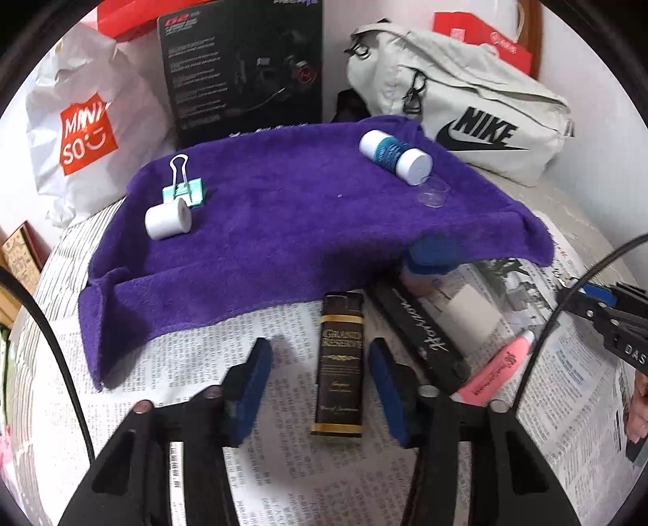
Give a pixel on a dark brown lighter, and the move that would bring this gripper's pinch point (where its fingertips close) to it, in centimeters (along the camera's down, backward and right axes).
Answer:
(339, 364), offset (0.4, 1.8, 1.0)

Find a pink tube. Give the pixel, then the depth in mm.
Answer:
[498, 364], 104 mm

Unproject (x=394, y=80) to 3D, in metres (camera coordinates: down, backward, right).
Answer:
(-0.255, -0.226, 0.094)

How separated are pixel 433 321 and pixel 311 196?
0.472 ft

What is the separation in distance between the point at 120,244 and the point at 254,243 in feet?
0.359

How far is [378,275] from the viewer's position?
0.142 meters

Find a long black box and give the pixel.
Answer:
(416,335)

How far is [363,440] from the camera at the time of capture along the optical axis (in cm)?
9.7

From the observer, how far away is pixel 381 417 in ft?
0.338

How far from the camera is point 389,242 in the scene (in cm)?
12.7

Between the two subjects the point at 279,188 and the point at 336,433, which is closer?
the point at 336,433

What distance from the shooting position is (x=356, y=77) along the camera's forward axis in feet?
0.921

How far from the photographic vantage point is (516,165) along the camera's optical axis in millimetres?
249

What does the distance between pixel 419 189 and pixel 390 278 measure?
0.129 meters

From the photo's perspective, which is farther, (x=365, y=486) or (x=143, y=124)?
(x=143, y=124)

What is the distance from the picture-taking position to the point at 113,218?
6.02 inches

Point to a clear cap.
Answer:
[433,194]

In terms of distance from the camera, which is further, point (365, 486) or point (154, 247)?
point (154, 247)

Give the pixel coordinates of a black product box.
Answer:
[243,68]

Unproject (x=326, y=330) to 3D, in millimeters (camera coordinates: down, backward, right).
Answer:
(24, -123, 3)

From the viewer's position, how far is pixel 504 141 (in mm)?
228

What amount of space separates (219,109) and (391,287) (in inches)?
12.15

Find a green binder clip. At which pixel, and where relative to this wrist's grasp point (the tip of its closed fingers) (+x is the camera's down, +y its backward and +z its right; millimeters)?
(182,189), offset (-121, -65, -128)
